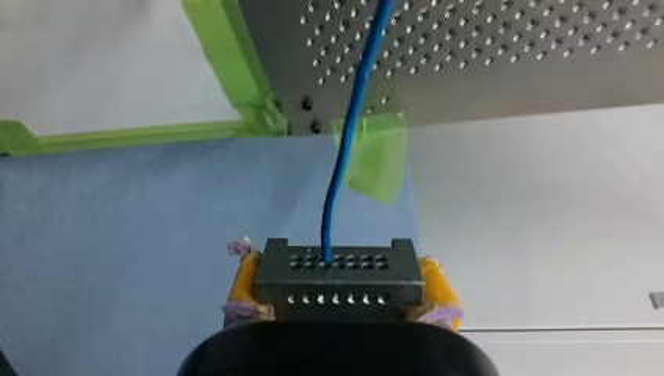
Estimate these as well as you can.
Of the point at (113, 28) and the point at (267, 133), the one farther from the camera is the point at (267, 133).
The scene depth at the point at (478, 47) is 379 mm.
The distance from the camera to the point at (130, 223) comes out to 643 mm.
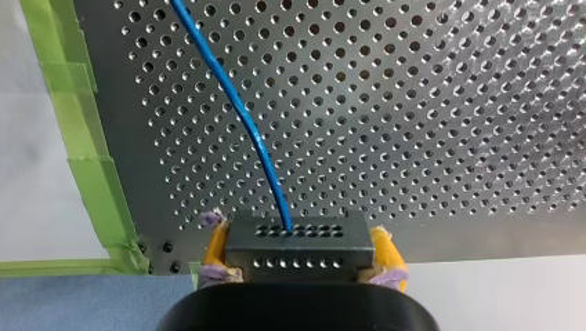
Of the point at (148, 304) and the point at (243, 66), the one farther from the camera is the point at (148, 304).
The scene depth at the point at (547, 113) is 368 mm.
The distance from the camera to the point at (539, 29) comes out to 331 mm.
